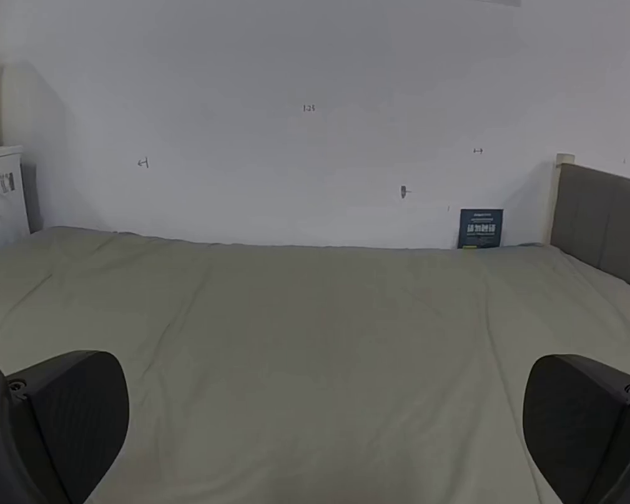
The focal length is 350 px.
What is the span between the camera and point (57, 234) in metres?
1.134

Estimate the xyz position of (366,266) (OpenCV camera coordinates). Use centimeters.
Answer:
(14.8, 4.5, 102.5)

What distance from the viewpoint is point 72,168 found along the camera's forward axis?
1260 mm

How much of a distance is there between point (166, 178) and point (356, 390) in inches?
41.44

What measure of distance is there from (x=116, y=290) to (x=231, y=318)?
0.337m

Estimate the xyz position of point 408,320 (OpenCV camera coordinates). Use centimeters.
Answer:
(20.0, 15.1, 74.9)

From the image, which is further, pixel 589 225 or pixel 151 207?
pixel 151 207

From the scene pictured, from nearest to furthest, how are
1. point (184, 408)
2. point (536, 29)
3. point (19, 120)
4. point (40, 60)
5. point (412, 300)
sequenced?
point (184, 408)
point (412, 300)
point (536, 29)
point (40, 60)
point (19, 120)

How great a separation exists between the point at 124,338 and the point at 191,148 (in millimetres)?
786

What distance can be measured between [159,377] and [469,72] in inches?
49.42

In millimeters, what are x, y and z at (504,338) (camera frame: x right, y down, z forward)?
(379, 189, 651)

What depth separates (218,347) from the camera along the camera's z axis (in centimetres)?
65.4

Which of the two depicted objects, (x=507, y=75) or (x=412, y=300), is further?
(x=507, y=75)

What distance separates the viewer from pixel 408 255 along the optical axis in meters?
1.105

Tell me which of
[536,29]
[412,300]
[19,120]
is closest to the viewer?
[412,300]

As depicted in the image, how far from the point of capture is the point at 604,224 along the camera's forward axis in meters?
0.807

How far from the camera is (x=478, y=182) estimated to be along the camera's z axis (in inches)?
46.38

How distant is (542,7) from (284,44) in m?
0.999

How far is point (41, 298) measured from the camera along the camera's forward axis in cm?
72.1

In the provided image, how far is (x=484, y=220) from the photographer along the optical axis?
1223 millimetres

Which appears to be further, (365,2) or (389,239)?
(389,239)

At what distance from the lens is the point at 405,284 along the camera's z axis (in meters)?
0.905

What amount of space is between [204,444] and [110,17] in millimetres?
1463
